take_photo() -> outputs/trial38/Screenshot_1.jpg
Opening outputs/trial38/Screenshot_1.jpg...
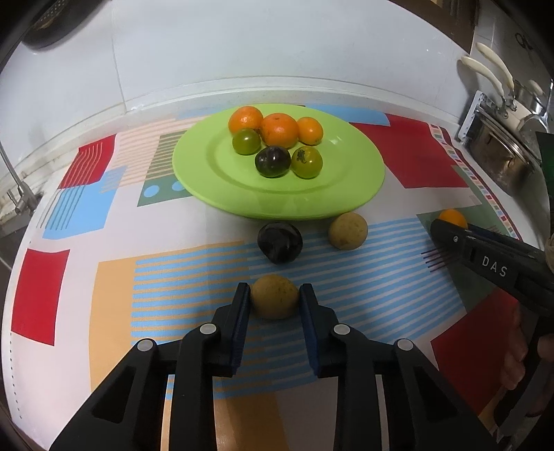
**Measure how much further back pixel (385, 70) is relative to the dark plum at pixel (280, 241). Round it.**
Close to 0.12 meters.

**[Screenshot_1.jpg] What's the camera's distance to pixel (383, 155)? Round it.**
Somewhere near 0.24 meters.

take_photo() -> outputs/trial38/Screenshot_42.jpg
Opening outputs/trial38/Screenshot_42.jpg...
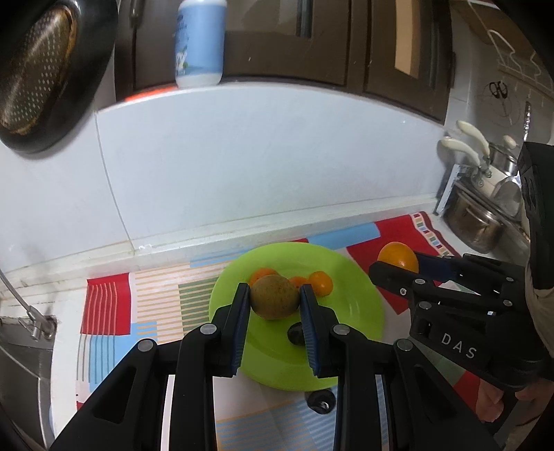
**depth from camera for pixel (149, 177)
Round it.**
Roughly 0.22 meters.

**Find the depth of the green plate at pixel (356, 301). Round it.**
0.26 meters, roughly.

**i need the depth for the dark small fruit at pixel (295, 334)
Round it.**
Close to 0.21 meters.

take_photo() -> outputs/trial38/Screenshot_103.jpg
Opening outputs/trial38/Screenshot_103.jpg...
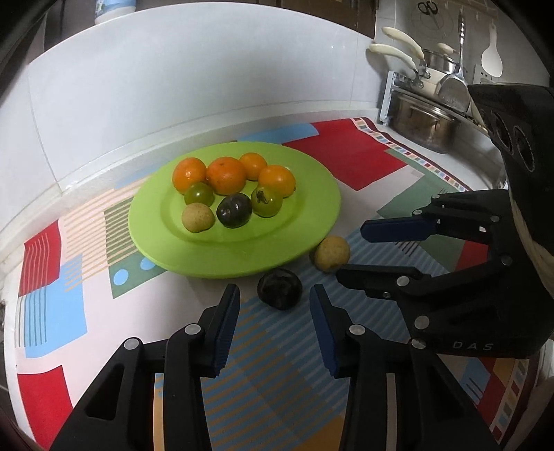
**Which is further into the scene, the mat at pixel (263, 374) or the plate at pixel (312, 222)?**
My answer is the plate.

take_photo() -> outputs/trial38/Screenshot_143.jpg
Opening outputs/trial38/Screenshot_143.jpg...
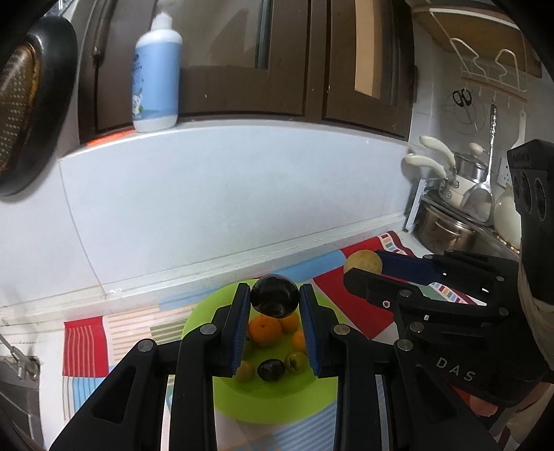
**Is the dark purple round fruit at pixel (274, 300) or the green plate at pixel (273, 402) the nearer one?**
That would be the dark purple round fruit.

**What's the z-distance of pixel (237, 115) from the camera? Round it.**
I'd estimate 0.28 meters.

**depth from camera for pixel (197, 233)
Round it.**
0.27 meters from the camera.

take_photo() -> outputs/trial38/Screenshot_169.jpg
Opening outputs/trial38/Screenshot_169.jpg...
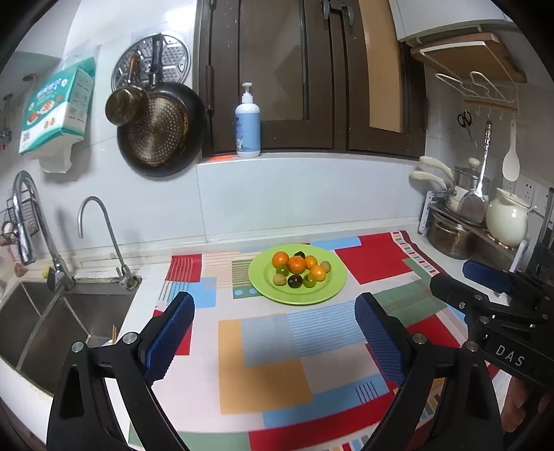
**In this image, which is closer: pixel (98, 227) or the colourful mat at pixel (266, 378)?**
Closer: the colourful mat at pixel (266, 378)

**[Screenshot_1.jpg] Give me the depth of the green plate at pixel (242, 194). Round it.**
0.16 meters, roughly.

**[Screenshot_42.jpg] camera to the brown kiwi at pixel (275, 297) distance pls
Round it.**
I'd estimate 0.11 meters.

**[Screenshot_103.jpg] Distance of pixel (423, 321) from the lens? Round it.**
0.07 meters from the camera.

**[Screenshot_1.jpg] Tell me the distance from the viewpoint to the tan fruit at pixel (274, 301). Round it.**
That's 0.10 meters.

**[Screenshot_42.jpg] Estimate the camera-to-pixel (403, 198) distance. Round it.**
0.42 meters or so.

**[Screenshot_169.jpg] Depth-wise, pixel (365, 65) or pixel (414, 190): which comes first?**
Pixel (365, 65) is closer to the camera.

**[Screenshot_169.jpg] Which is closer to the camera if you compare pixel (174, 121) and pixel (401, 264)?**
Closer: pixel (174, 121)

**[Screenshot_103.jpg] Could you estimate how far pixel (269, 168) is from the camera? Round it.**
Maybe 0.20 meters.

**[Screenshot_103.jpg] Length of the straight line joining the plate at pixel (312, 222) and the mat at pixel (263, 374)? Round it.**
Estimated: 0.12 meters.

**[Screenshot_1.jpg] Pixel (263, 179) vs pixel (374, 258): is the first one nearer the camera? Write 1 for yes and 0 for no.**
0

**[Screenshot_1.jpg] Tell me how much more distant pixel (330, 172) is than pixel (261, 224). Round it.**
Pixel (330, 172) is 0.03 meters farther back.

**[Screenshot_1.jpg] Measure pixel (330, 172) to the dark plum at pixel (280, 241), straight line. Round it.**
approx 0.11 meters

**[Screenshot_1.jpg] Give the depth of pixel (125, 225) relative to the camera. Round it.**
That's 0.15 meters.

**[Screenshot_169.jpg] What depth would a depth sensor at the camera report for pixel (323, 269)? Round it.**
Depth: 0.45 meters.

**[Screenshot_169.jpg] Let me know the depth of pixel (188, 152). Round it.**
0.41 meters or so.

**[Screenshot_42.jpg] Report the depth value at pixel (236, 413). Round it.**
That's 0.16 meters.

